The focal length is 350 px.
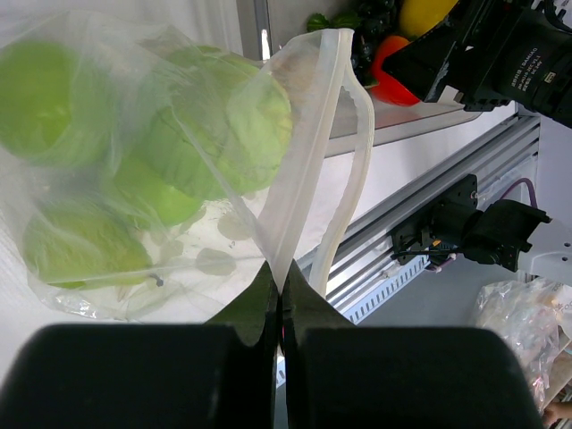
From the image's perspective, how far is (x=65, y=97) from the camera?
257mm

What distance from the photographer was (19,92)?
9.68 inches

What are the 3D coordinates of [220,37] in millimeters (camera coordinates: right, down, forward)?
(-61, -165, 317)

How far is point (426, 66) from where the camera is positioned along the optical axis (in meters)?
0.308

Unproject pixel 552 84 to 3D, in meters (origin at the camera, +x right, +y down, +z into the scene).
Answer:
(0.198, -0.100, 0.257)

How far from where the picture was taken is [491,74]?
288mm

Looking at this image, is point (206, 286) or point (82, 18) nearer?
point (82, 18)

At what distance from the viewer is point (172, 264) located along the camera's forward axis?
337 mm

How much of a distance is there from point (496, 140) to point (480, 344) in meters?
0.689

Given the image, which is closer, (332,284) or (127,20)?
(127,20)

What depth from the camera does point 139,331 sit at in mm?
33

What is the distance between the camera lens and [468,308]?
721mm

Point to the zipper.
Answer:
[308,152]

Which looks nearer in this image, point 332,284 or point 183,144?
point 183,144

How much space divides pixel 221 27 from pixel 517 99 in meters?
0.262

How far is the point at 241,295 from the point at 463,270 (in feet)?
2.207

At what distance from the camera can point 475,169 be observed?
0.589 m

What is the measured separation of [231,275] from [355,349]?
1.182 feet
